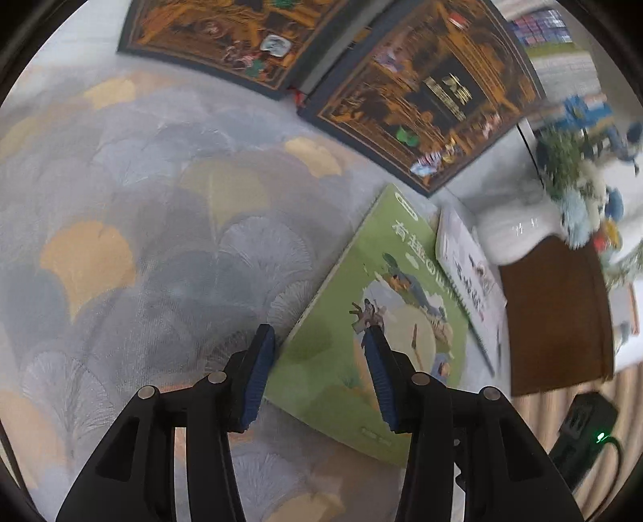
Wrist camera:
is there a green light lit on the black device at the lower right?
Yes, it's lit
From this vantage point, how far off is the green book at x=362, y=321? I need it in meters. A rough figure will do.
0.15
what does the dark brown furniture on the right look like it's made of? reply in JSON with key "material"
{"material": "wood"}
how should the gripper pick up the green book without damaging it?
Grip it lightly by the spine edge so the cover and pages don't bend.
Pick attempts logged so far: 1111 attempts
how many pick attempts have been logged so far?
1111 attempts
